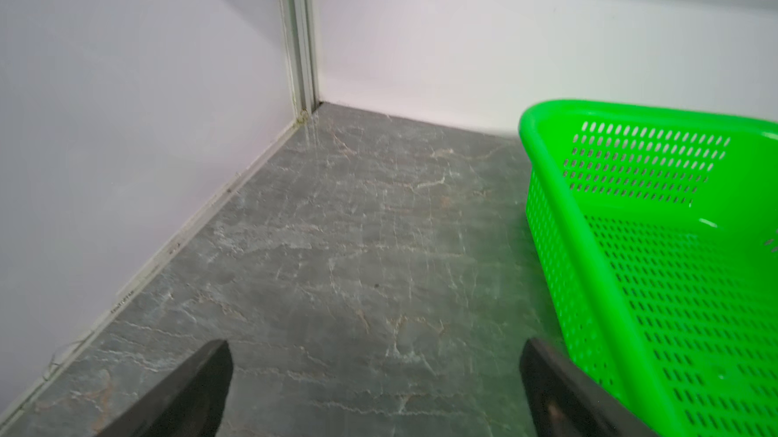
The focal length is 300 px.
The distance separating the green perforated basket at (656, 206) from the fingertips is 37cm.
